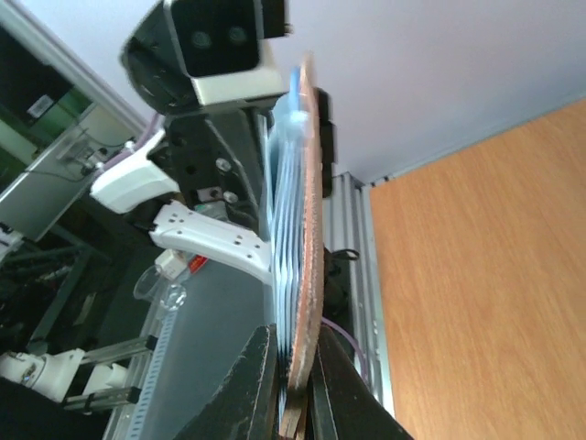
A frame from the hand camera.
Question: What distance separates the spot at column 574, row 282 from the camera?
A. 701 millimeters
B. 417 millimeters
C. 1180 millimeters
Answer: B

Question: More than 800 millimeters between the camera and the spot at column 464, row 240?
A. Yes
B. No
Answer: B

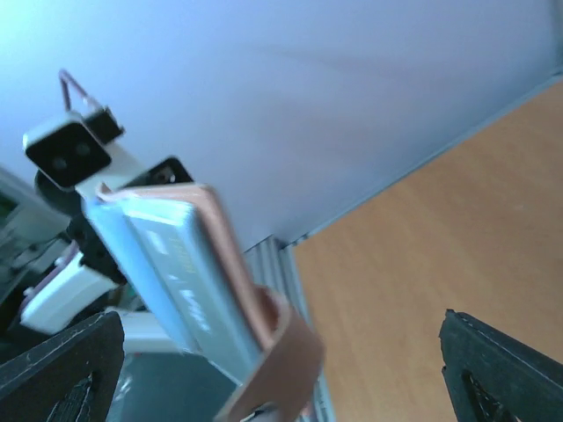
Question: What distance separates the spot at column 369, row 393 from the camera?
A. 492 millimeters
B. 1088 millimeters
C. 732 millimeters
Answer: A

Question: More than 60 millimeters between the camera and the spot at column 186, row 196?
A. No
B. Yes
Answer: B

